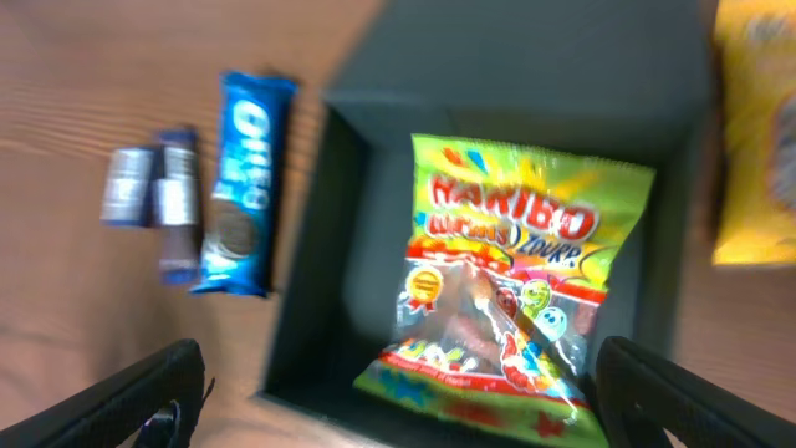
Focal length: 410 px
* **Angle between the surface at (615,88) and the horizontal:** 26°
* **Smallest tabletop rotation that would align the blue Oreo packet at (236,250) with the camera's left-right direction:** 87°
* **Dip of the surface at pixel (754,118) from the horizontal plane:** 47°
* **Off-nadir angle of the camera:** 22°
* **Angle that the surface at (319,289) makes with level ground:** 89°
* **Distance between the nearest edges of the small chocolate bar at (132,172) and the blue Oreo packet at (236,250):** 0.10 meters
